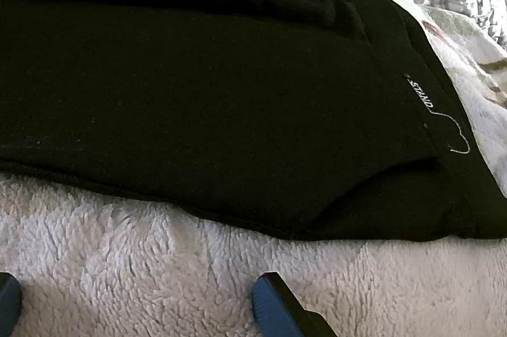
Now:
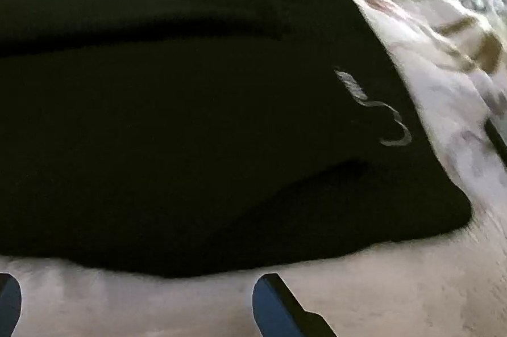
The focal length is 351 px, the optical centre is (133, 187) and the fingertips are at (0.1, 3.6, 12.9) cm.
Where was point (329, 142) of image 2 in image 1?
[408, 139]
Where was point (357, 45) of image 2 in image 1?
[421, 61]
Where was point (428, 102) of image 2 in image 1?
[480, 125]
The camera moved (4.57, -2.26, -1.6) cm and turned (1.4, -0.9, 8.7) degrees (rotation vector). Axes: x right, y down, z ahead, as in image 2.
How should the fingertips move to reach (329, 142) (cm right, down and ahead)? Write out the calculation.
Same point in image 1: (408, 139)
Lens distortion: too large to triangulate
Estimated depth: about 16.2 cm
Right of the camera: about 10.2 cm
Down from the camera: about -2.3 cm
Offset = (right, down, depth) - fingertips = (10.2, -2.3, 16.2) - (0.1, 3.6, 12.9) = (10.1, -5.9, 3.3) cm
Would the fingertips close on that exact spot? no
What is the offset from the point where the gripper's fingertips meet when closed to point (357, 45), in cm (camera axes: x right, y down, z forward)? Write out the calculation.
Same point in image 1: (421, 61)
Lens distortion: too large to triangulate
Estimated depth: about 21.2 cm
Right of the camera: about 17.1 cm
Down from the camera: about -10.8 cm
Offset = (right, down, depth) - fingertips = (17.1, -10.8, 21.2) - (0.1, 3.6, 12.9) = (17.0, -14.4, 8.3) cm
Would the fingertips close on that exact spot? no
